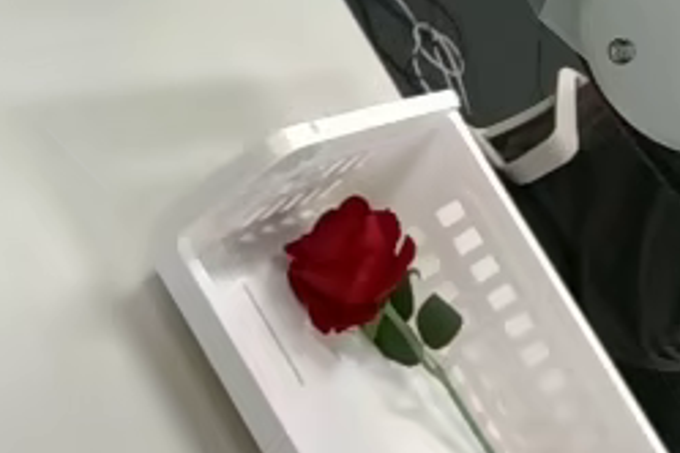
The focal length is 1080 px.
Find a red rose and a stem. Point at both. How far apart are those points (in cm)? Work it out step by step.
Red rose: pixel (348, 266), depth ~ 70.5 cm
Stem: pixel (424, 358), depth ~ 76.5 cm
Gap in the image plane ~ 8.8 cm
Depth gap = 76.5 - 70.5 = 6.0 cm
Straight-line distance = sqrt(gap in the image plane**2 + depth gap**2) = sqrt(8.8**2 + 6.0**2) = 10.7 cm
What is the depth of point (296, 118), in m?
0.851
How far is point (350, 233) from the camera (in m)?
0.711
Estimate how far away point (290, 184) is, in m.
0.670
